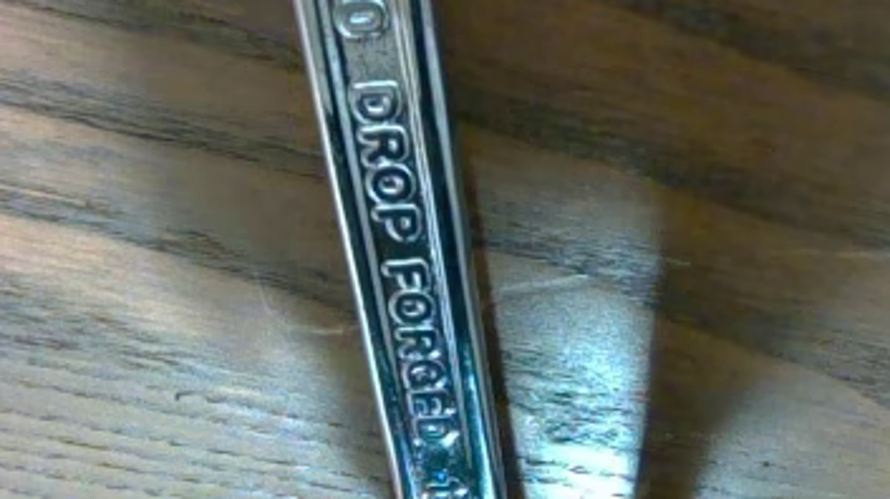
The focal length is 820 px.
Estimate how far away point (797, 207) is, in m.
0.075
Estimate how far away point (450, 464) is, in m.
0.084
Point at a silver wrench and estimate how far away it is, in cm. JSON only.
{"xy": [384, 255], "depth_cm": 7.4}
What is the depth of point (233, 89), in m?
0.070
